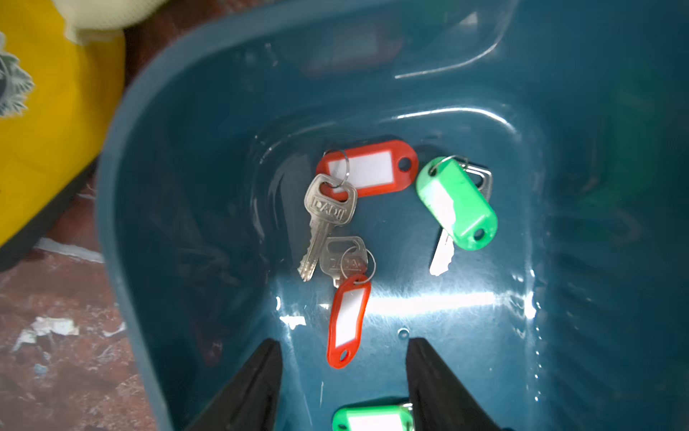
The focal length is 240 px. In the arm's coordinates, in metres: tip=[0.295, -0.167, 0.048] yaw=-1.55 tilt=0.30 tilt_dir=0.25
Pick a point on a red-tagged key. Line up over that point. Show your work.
Red-tagged key: at (348, 310)
Spot straight below the gripper: (346, 313)
Offset right in the picture ≈ 0.000 m
Offset up in the picture ≈ 0.001 m
Picture right, in the arm's axes = (cos(yaw), sin(yaw)) = (cos(-1.55), sin(-1.55)) = (0.021, -1.000)
Picture up, in the arm's axes = (-sin(yaw), cos(yaw)) = (1.000, 0.021)
Move = offset right · picture right + offset up · picture up = 0.000 · (0.021, -1.000) + 0.001 · (1.000, 0.021) = (0.001, 0.000) m
New position = tip + move = (0.295, -0.167) + (0.001, 0.000) = (0.296, -0.167) m
Distance to move = √(0.001² + 0.000²) = 0.001 m
Already lined up (within 0.02 m)? 0.001 < 0.02, so yes
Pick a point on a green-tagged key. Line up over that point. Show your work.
Green-tagged key: at (453, 199)
Spot straight below the gripper: (346, 313)
Offset right in the picture ≈ 0.047 m
Offset up in the picture ≈ 0.053 m
Picture right, in the arm's axes = (cos(yaw), sin(yaw)) = (cos(-1.55), sin(-1.55)) = (0.021, -1.000)
Picture up, in the arm's axes = (-sin(yaw), cos(yaw)) = (1.000, 0.021)
Move = offset right · picture right + offset up · picture up = 0.047 · (0.021, -1.000) + 0.053 · (1.000, 0.021) = (0.054, -0.046) m
New position = tip + move = (0.295, -0.167) + (0.054, -0.046) = (0.349, -0.213) m
Distance to move = √(0.054² + (-0.046)²) = 0.071 m
Already lined up (within 0.02 m)? 0.071 ≥ 0.02, so no
